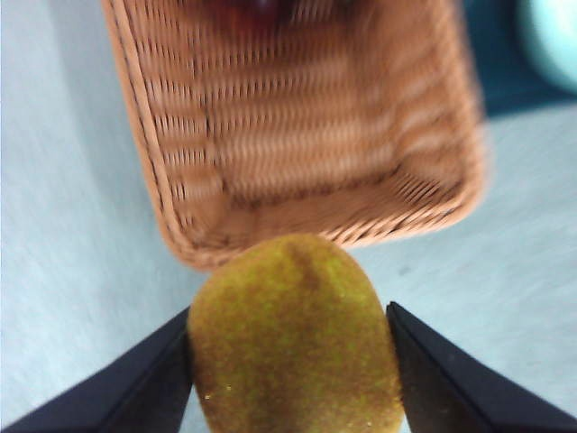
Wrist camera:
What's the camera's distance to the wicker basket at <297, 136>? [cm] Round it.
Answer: 29 cm
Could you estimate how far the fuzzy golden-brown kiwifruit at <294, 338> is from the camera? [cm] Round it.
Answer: 10 cm
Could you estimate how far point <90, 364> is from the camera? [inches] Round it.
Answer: 12 in
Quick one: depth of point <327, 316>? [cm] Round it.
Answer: 10 cm
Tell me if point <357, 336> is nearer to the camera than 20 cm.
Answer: yep
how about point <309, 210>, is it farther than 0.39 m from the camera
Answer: nope
